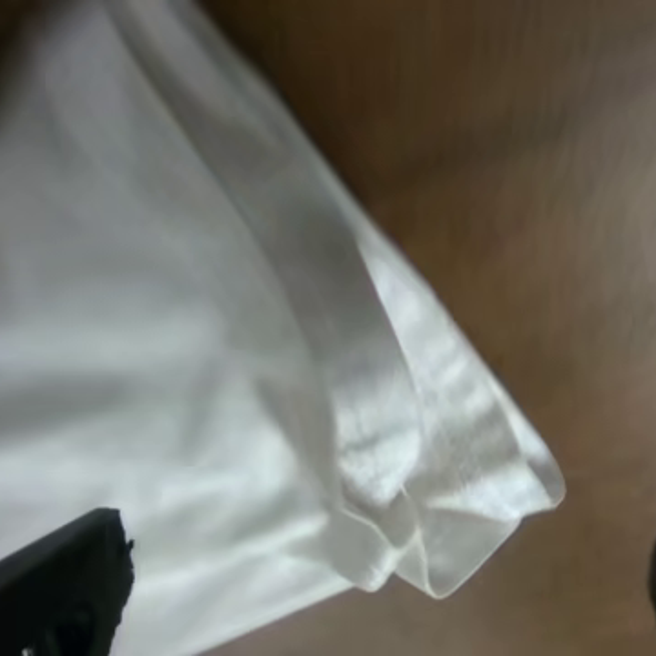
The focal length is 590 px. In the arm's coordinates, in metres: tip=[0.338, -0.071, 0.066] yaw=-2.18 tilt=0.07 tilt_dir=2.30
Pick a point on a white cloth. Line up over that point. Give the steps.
White cloth: at (130, 328)
Spot straight below the gripper: (395, 327)
Offset right in the picture ~ -0.072 m
Offset up in the picture ~ -0.002 m
Picture right, in the arm's axes = (cos(yaw), sin(yaw)) = (cos(-2.18), sin(-2.18)) = (-0.572, -0.820)
Picture up, in the arm's axes = (-sin(yaw), cos(yaw)) = (0.820, -0.572)
Move = offset right * picture right + offset up * picture up = -0.072 * (-0.572, -0.820) + (-0.002) * (0.820, -0.572) = (0.040, 0.060) m
Goal = tip + move = (0.338, -0.071) + (0.040, 0.060) = (0.378, -0.011) m
Length of the move = sqrt(0.040**2 + 0.060**2) = 0.072 m
Already lined up (within 0.02 m)? 0.072 >= 0.02, so no
